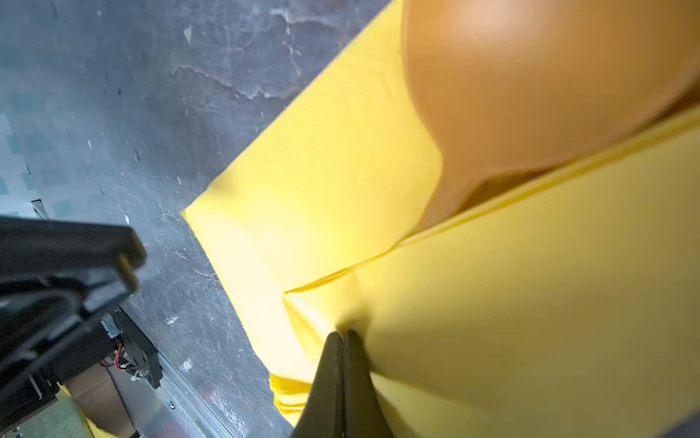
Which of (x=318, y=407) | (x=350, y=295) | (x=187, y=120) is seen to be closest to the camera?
(x=318, y=407)

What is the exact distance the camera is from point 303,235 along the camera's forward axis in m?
0.091

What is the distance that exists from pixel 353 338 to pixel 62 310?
9.0 cm

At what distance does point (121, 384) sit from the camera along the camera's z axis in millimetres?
492

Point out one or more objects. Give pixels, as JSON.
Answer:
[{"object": "orange spoon bowl", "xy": [531, 83]}]

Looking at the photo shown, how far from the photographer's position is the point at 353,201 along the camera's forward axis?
0.075m

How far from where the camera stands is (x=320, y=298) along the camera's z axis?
94 mm

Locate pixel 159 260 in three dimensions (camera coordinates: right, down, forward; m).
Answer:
(-0.138, 0.036, 0.183)

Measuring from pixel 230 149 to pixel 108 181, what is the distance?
165mm

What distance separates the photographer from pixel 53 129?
0.748 ft

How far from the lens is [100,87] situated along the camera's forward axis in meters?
0.149

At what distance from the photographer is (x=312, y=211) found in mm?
86

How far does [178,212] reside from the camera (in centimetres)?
14.3

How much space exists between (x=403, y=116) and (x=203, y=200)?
4.18 inches

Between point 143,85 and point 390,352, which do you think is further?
point 143,85

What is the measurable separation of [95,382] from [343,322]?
0.745m

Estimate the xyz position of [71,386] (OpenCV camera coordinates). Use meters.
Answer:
(-0.558, 0.339, 0.502)

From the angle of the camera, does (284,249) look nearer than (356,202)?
No
